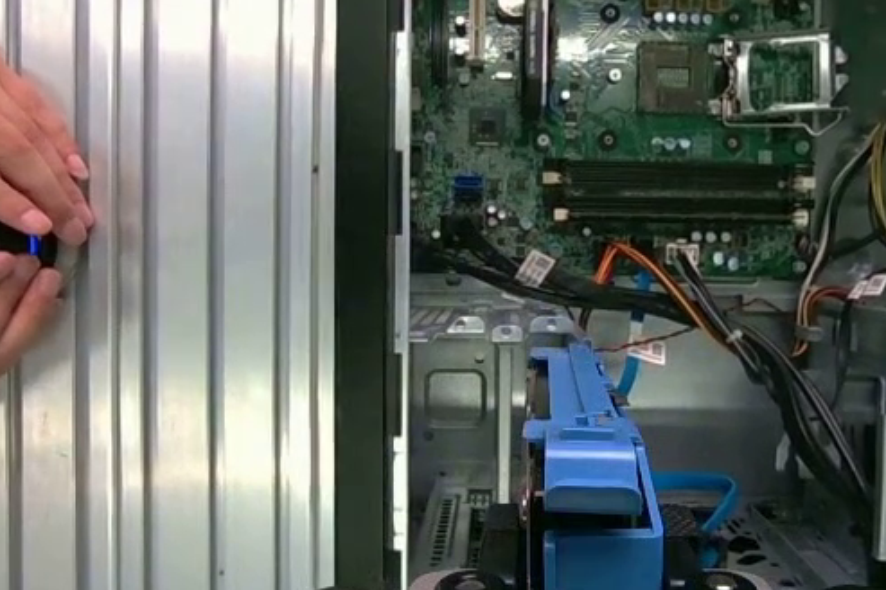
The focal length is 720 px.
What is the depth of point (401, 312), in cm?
27.1
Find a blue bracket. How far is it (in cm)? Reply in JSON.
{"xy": [602, 565], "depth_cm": 12.6}
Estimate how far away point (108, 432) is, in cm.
43.0
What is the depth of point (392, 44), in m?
0.264
